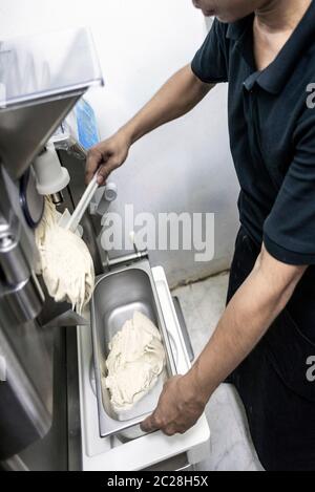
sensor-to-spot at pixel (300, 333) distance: 857 mm
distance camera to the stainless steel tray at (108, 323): 980 mm
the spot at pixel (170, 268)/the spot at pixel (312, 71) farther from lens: the spot at pixel (170, 268)
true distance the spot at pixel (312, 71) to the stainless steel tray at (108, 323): 584 mm
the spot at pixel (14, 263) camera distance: 529 mm
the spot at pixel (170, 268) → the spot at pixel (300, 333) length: 638 mm
